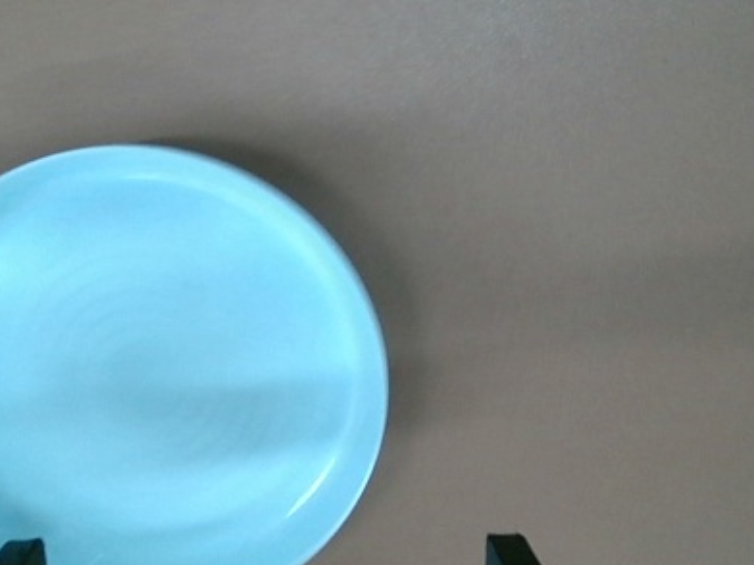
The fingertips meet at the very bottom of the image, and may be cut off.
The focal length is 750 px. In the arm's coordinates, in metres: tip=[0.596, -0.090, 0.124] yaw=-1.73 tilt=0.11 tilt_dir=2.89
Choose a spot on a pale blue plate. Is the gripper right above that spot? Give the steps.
Pale blue plate: at (133, 373)
Going straight down, the gripper lands at: (288, 358)
Gap right in the image ≈ -0.062 m
Gap up in the image ≈ -0.007 m
Image right, in the arm's axes = (cos(yaw), sin(yaw)) = (cos(-1.73), sin(-1.73)) = (-0.159, -0.987)
Image up, in the arm's axes = (-sin(yaw), cos(yaw)) = (0.987, -0.159)
Move = gap right × image right + gap up × image up = -0.062 × (-0.159, -0.987) + (-0.007) × (0.987, -0.159) = (0.003, 0.062) m
New position = tip + move = (0.596, -0.090) + (0.003, 0.062) = (0.599, -0.028) m
Distance to move = √(0.003² + 0.062²) = 0.062 m
Lined up (within 0.02 m)? 0.062 ≥ 0.02, so no
